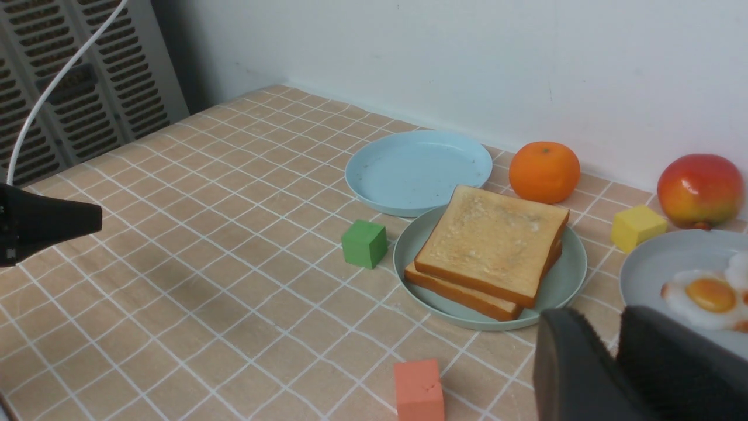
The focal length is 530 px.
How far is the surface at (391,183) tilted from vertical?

90 degrees

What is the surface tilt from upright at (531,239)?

81 degrees

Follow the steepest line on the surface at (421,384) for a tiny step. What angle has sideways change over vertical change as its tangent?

88 degrees

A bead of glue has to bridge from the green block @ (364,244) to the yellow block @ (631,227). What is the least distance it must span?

22.9 cm

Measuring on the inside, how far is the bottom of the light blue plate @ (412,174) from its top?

1.4 cm

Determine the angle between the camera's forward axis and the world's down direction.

54 degrees

